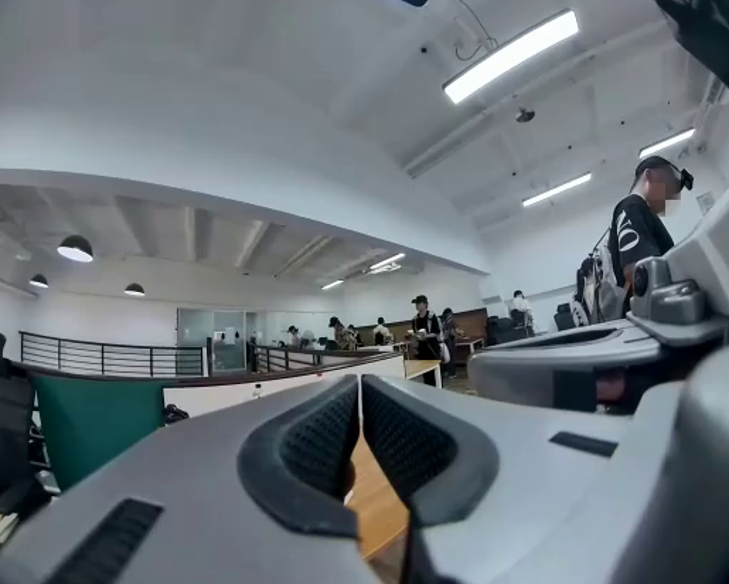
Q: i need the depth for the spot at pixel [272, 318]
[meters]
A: The camera sees the spot at pixel [272, 318] at a depth of 5.533m.
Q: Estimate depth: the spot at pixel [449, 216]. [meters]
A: The spot at pixel [449, 216] has a depth from the camera of 3.485m.
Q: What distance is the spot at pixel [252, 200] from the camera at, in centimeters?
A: The camera sees the spot at pixel [252, 200] at a depth of 131.1cm.
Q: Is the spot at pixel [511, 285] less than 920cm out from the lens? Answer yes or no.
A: yes
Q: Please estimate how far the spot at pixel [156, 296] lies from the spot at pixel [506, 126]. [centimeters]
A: The segment joining the spot at pixel [156, 296] and the spot at pixel [506, 126] has a length of 783.1cm.
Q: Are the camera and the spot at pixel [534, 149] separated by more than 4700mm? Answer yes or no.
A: no
